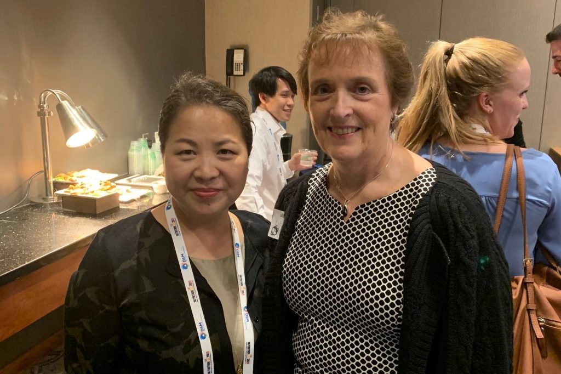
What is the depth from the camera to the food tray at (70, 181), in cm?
254.3
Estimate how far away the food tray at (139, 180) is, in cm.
305.7
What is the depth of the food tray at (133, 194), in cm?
260.9
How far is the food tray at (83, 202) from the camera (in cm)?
228.1
